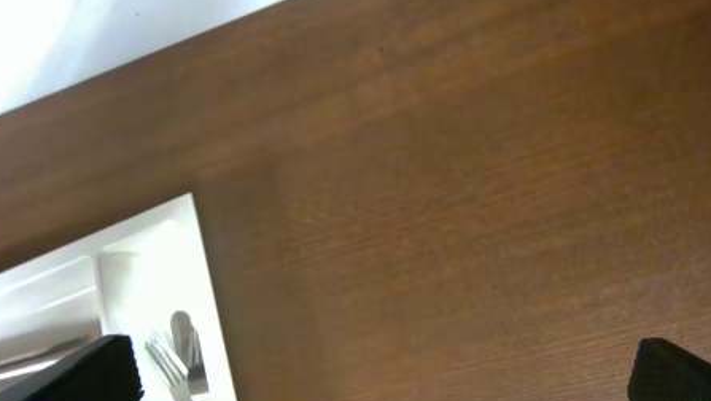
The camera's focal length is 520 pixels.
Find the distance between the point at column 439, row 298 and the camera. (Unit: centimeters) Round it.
38 cm.
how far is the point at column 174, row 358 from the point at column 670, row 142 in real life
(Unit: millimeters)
408 mm.
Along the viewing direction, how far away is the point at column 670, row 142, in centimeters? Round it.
35 cm.
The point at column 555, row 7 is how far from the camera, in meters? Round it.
0.40 m.
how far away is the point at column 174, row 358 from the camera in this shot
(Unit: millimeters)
422 mm.
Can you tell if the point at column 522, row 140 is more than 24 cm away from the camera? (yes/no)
Yes.
